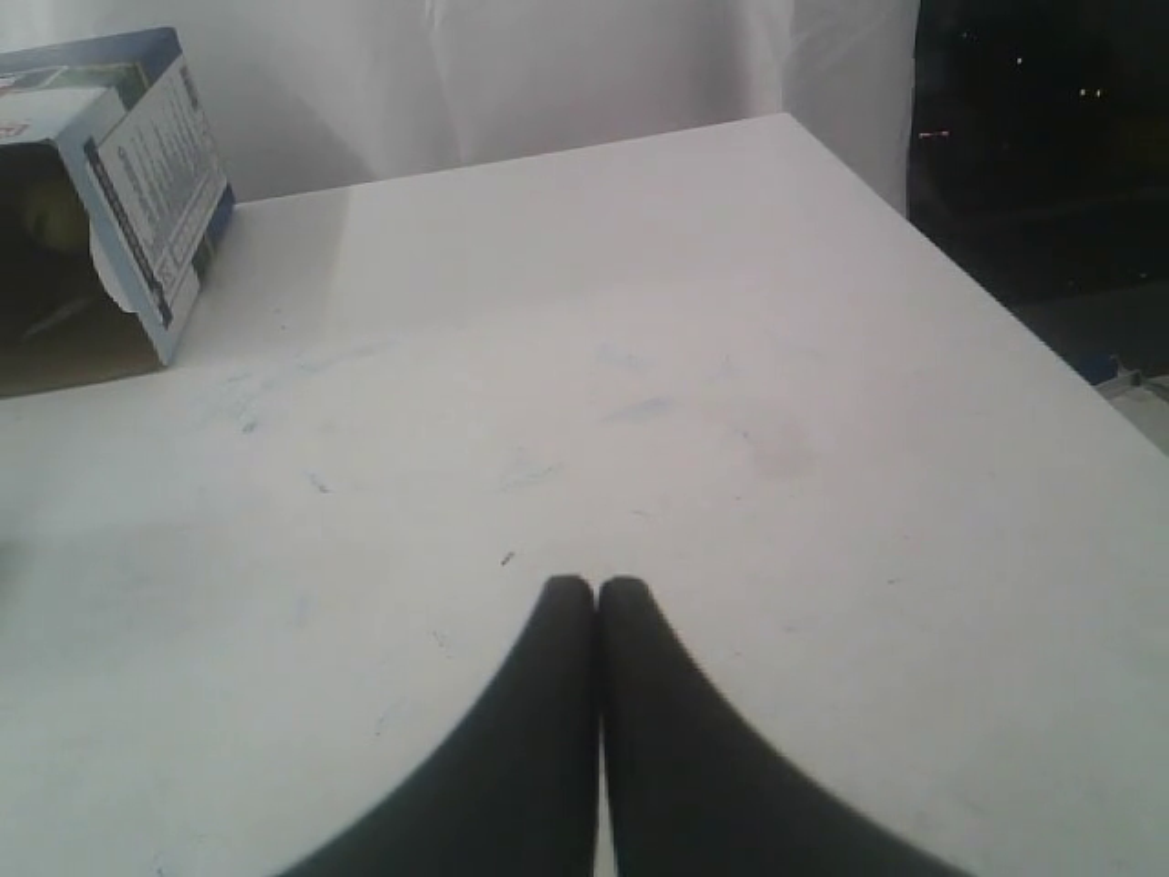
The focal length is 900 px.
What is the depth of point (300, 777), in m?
0.28
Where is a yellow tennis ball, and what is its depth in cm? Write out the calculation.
Location: (55, 218)
Opposite edges: (54, 176), (54, 251)
Apparent span = 251 − 176 = 75 px
Physical span ≈ 3.7 cm
Depth = focal length × physical span / apparent span = 900 × 3.7 / 75 = 44.4 cm
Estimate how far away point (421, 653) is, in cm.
31.4
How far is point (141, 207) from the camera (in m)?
0.51
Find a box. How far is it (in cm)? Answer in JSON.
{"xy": [115, 192], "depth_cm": 47.7}
